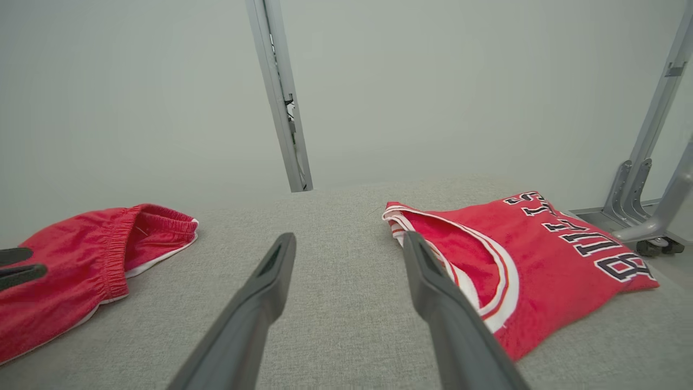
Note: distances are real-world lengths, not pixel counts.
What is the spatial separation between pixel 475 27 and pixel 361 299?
0.63m

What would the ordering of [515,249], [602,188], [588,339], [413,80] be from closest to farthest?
[588,339] < [515,249] < [413,80] < [602,188]

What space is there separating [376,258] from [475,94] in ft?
1.82

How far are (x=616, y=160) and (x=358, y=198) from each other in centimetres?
85.6

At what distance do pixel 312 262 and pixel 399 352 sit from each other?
12.3cm

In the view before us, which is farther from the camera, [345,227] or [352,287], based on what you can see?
[345,227]

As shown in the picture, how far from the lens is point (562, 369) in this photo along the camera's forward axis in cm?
16.7

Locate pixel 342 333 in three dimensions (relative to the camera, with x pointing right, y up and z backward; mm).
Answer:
(0, -106, -208)

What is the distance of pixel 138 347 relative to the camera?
21.3cm

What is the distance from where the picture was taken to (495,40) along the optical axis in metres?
0.58

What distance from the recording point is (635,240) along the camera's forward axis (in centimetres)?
69.8

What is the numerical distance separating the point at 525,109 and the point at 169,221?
0.80m

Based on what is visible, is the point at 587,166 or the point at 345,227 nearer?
the point at 345,227

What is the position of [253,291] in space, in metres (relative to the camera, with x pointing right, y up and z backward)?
(-0.027, -0.027, -0.079)

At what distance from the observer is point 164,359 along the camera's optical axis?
0.666ft

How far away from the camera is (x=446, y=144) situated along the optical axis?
0.70 meters

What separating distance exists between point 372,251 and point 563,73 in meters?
0.71

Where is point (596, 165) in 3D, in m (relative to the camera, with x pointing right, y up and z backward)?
(0.743, 0.096, -0.755)

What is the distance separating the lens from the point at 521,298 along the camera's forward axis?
0.646 feet

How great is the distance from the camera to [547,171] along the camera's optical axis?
757 mm

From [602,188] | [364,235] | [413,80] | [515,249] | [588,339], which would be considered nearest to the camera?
[588,339]

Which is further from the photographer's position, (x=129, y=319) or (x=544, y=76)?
(x=544, y=76)

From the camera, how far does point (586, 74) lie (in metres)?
0.63
